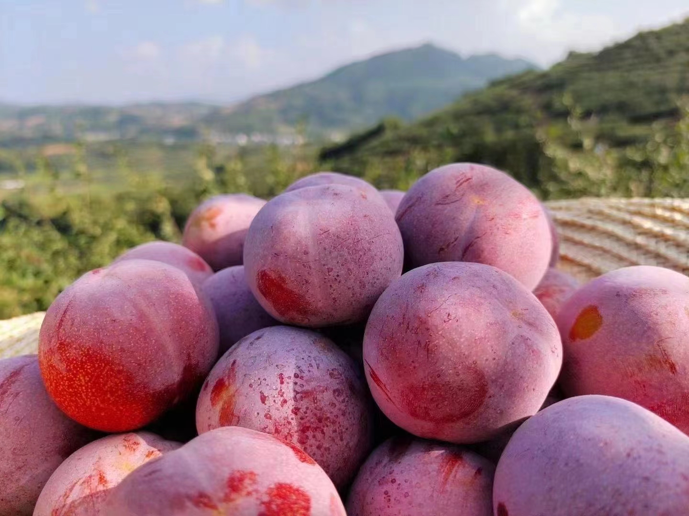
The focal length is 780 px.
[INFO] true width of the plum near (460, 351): 2.1 inches
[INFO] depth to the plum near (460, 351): 8.1 inches
